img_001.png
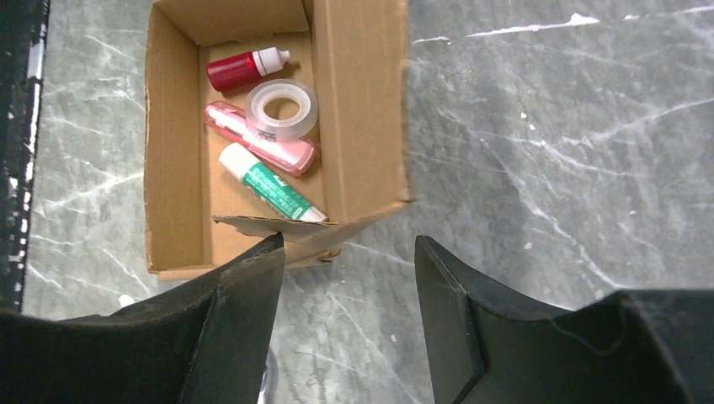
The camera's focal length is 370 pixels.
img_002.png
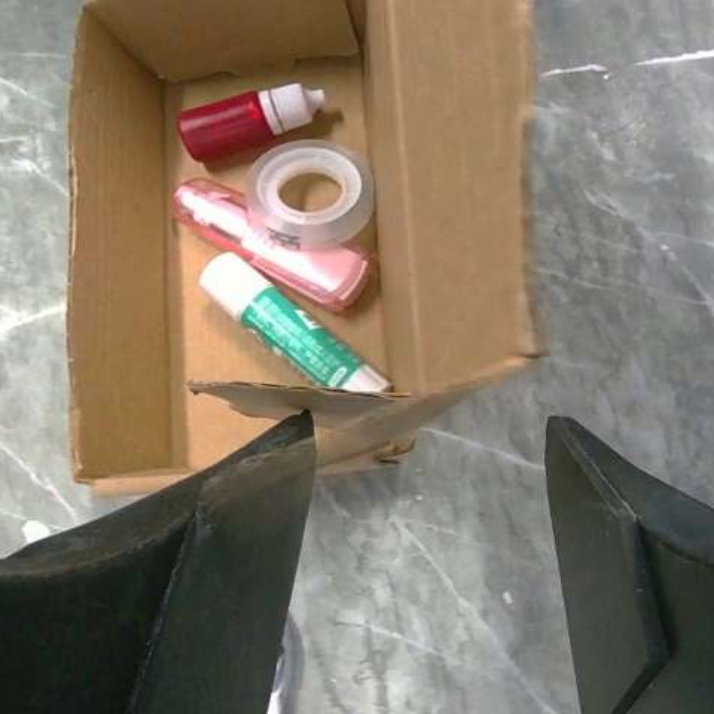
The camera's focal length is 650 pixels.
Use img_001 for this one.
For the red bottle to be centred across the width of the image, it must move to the right.
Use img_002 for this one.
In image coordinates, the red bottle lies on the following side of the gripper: left.
